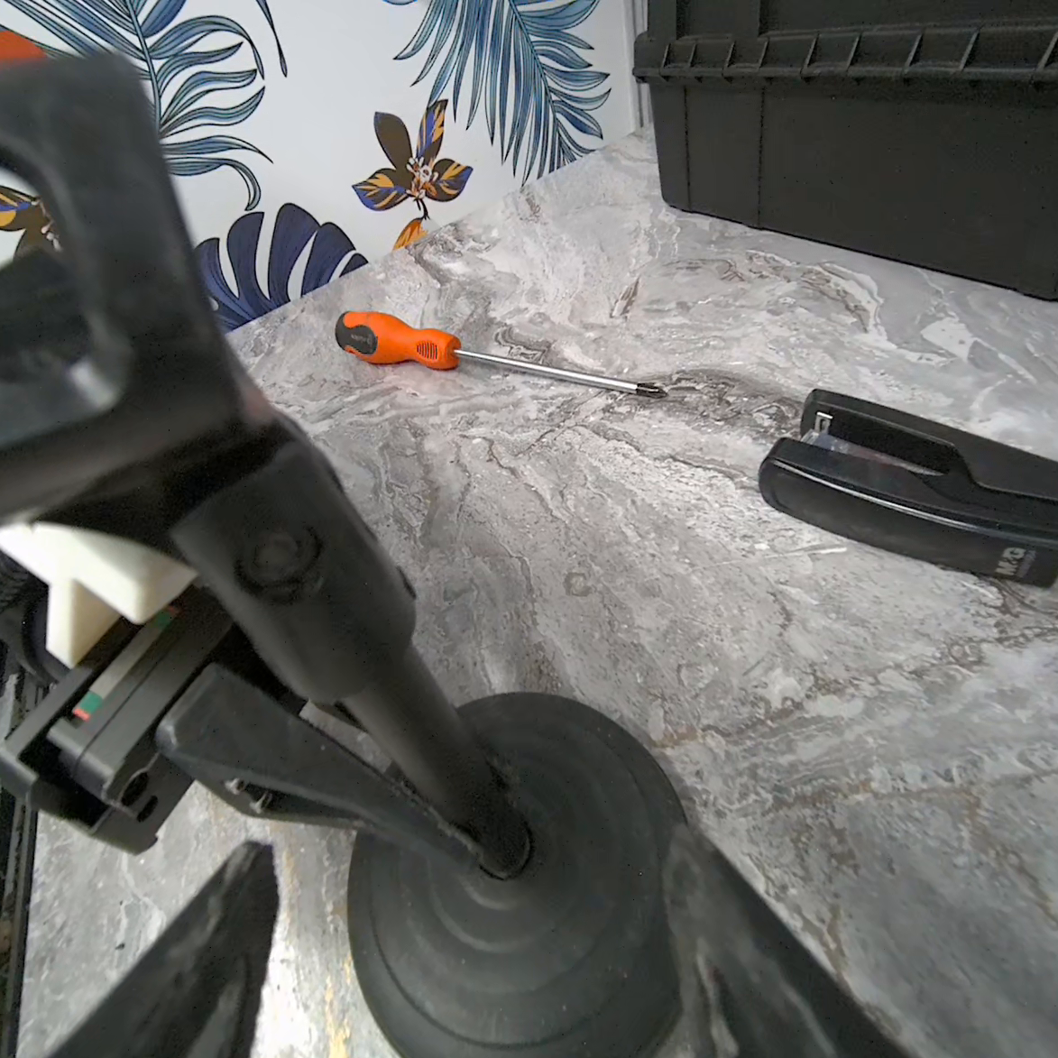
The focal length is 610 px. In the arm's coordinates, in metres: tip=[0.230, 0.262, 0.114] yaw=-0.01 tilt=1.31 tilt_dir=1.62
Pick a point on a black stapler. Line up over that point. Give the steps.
Black stapler: pixel (879, 475)
Spot straight below the gripper: (569, 1031)
Gap right in the image ≈ 0.139 m
Gap up in the image ≈ 0.148 m
Image right, in the arm's axes = (cos(yaw), sin(yaw)) = (cos(-0.01), sin(-0.01)) = (1.000, -0.010)
Image up, in the arm's axes = (-sin(yaw), cos(yaw)) = (0.010, 1.000)
Move = gap right × image right + gap up × image up = 0.139 × (1.000, -0.010) + 0.148 × (0.010, 1.000) = (0.140, 0.147) m
Goal = tip + move = (0.230, 0.262) + (0.140, 0.147) = (0.370, 0.409) m
Length of the move = √(0.140² + 0.147²) = 0.203 m
Lined up before moving (within 0.02 m)? 0.203 ≥ 0.02, so no
